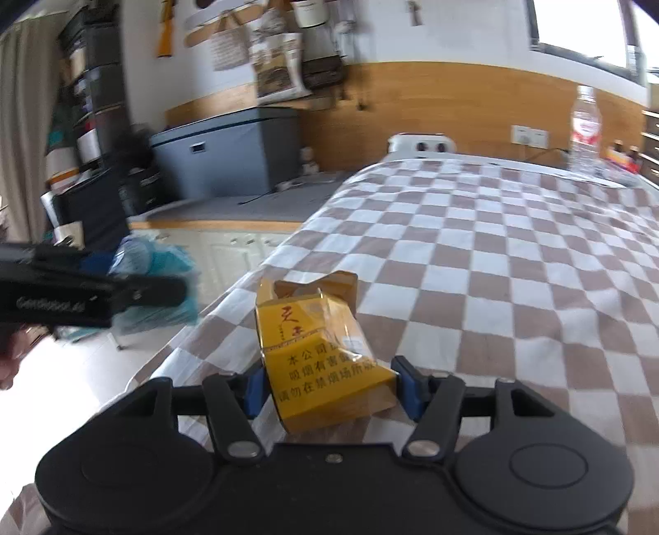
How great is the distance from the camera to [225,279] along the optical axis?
1339mm

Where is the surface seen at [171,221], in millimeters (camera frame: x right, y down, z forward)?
(-745, -293, 1223)

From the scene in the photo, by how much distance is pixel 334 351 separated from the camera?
12.0 cm

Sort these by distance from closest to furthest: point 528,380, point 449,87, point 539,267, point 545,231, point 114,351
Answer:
point 528,380, point 539,267, point 545,231, point 449,87, point 114,351

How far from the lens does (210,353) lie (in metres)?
0.191

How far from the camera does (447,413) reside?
7.1cm

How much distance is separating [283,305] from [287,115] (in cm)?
136.6

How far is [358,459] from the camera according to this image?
2.15 inches

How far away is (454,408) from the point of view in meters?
0.073

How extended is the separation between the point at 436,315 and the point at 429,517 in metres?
0.176

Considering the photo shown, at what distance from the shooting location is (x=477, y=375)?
158 mm

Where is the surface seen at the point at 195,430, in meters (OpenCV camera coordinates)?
(-0.074, 0.075, 0.135)

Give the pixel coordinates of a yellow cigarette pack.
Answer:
[319,354]

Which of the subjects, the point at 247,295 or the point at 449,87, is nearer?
the point at 247,295

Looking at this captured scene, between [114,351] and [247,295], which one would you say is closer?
[247,295]

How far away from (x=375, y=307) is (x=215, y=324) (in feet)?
0.393

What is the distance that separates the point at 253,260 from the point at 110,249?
72.4cm

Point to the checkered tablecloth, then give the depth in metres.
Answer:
(515,255), 0.262 metres

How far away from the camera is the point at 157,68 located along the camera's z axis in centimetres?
135.9
